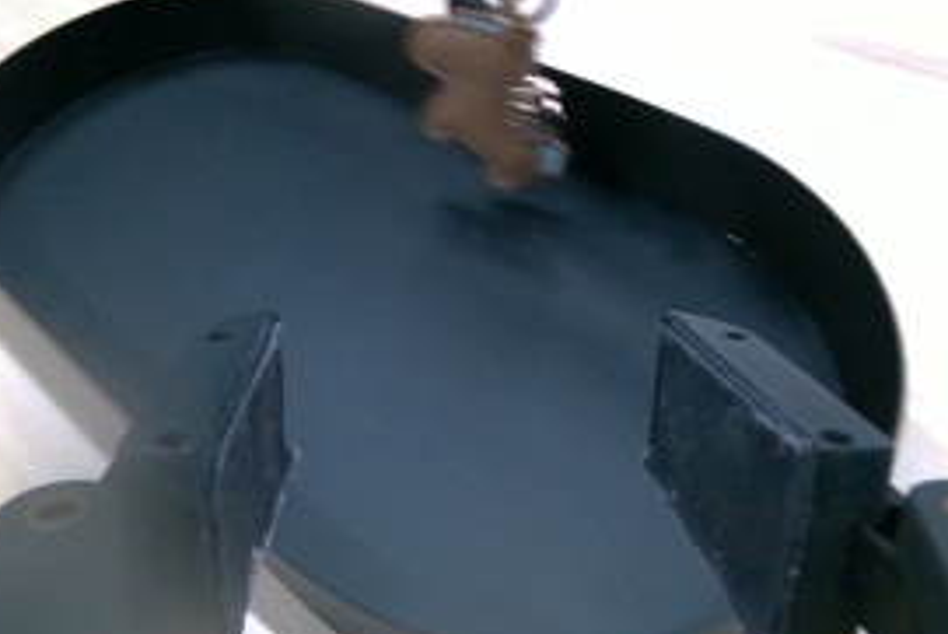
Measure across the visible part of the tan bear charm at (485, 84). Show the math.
Real size ≈ 5.0 cm
Edges: (469, 13), (509, 187)
Apparent size = √((509 − 469)² + (187 − 13)²) = 179 px
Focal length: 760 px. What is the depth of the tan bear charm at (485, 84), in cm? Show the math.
Depth = focal length × real size / apparent size = 760 × 5.0 / 179 = 21.2 cm
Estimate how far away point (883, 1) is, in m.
0.29
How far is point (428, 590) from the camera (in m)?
0.16
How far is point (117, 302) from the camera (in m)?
0.23
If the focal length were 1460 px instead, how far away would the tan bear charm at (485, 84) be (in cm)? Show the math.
Depth = focal length × real size / apparent size = 1460 × 5.0 / 179 = 40.8 cm
